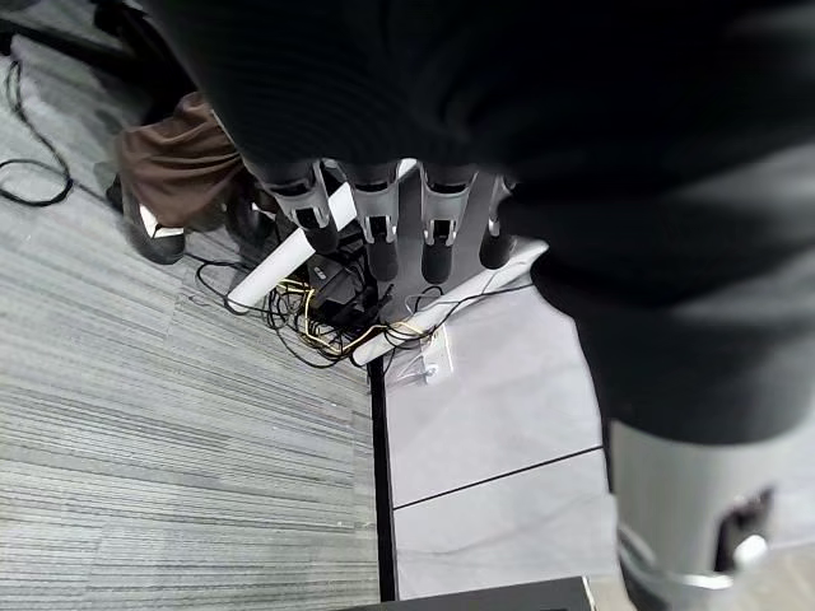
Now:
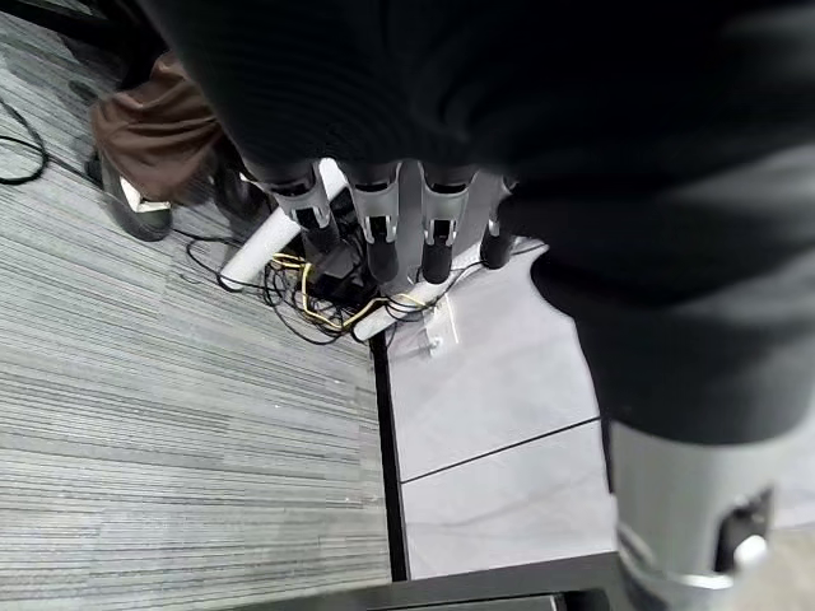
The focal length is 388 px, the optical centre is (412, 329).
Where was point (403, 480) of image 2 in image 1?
[395, 506]
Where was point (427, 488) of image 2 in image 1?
[418, 515]
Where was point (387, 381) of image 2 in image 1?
[383, 406]
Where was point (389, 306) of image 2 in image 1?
[387, 333]
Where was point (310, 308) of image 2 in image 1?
[311, 332]
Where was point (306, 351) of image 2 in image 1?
[305, 374]
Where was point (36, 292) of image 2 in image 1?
[51, 310]
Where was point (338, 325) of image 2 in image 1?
[337, 349]
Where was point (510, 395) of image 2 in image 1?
[502, 424]
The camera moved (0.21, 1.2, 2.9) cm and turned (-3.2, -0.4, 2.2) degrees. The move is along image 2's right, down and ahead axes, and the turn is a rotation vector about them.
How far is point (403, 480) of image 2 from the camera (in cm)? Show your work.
In image 1: (395, 506)
Lens distortion: small
Without the rotation = (395, 506) rotated by (3.2, 0.4, -2.2) degrees = (404, 481)
Disparity in x = 404 - 403 = 1 px, too small to triangulate
Estimated depth ≈ 79.8 cm
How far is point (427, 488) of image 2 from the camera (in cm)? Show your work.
In image 1: (418, 515)
Lens distortion: small
Without the rotation = (418, 515) rotated by (3.2, 0.4, -2.2) degrees = (427, 489)
Disparity in y = 489 - 488 = 1 px, too small to triangulate
Estimated depth ≈ 76.4 cm
